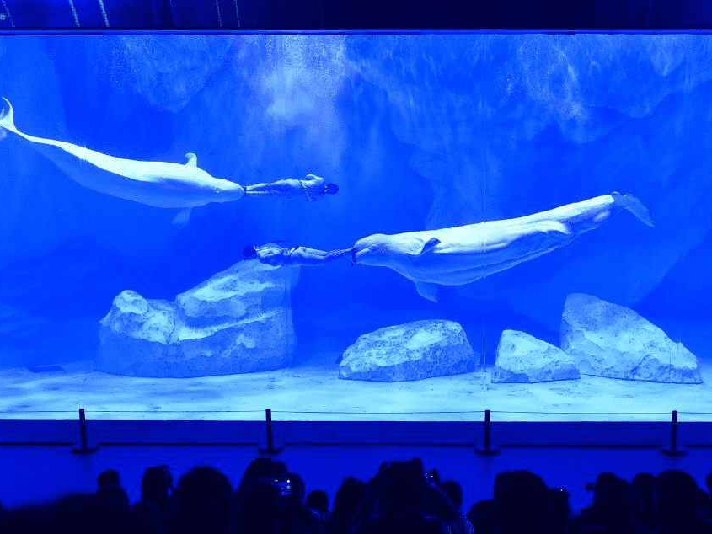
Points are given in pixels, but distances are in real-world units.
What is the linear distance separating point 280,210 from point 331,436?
14277 mm

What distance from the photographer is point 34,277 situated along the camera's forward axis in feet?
74.3

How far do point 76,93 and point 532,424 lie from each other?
59.1ft

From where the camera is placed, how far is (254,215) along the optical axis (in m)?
23.2

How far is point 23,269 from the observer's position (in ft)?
75.7

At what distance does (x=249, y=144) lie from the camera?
19971 mm

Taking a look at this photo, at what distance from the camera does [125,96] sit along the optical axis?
21.0 meters

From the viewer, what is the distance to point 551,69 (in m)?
18.8

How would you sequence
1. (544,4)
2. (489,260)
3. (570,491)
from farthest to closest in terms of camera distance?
(489,260)
(544,4)
(570,491)

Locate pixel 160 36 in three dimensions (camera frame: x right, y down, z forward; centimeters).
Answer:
(-435, -513, 1735)

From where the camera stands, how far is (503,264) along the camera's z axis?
1379cm

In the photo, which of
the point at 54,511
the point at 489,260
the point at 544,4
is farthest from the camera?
the point at 489,260

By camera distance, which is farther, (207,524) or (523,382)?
(523,382)

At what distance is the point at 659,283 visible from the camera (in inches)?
899

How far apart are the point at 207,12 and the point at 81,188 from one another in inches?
583

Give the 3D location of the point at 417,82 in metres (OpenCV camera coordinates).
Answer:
(1.49, -4.45, 18.90)

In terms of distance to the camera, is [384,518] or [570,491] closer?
[384,518]

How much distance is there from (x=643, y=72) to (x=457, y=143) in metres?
5.28

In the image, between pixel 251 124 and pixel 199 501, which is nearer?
pixel 199 501

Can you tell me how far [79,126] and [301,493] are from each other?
17.7m

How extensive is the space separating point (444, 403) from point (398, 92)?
8999mm

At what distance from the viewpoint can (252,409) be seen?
39.4 ft

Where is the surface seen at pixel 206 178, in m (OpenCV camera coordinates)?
(-2.53, -1.49, 13.23)
